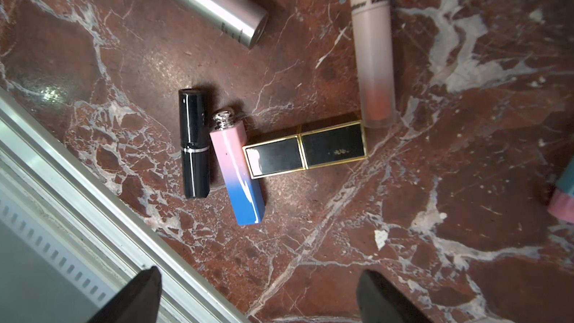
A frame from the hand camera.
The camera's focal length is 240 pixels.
If the gripper stays put, does the bottle @ column 227, row 134 need to shift left to align with it?
a. No b. Yes
=> a
Tell me if the lipstick @ column 191, row 96 is on the left or right side of the fingertips as seen in the image.
a. right b. left
=> b
